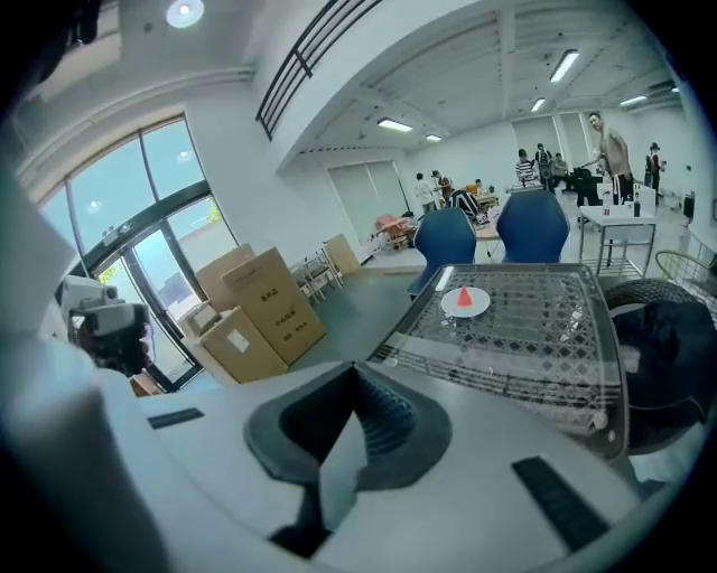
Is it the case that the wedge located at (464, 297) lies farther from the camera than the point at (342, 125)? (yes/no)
no
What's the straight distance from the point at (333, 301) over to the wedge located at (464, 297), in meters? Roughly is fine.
2.3 m
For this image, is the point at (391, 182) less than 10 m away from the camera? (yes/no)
yes
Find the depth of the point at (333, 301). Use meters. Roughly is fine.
2.6 m
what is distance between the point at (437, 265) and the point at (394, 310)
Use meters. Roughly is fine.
0.8 m
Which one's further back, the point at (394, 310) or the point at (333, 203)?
the point at (333, 203)
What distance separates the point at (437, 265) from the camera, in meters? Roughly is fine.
1.2 m
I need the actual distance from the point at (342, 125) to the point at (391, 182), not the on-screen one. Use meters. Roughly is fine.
3.1 m
